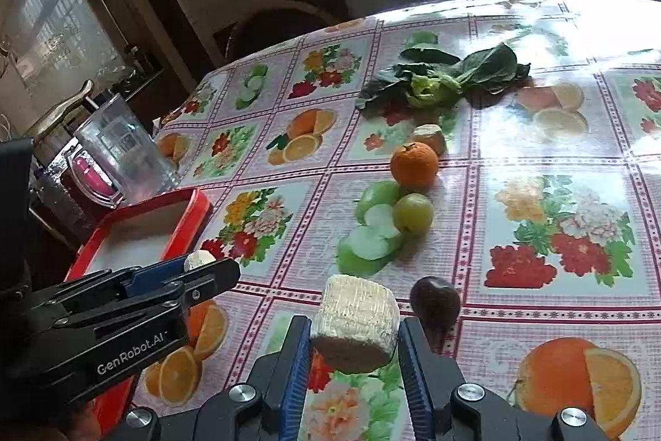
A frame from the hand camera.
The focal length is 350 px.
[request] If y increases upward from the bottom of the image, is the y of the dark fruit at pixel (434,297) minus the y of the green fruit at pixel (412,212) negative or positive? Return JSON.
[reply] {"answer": "negative"}
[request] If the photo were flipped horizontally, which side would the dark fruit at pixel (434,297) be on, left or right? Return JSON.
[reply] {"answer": "left"}
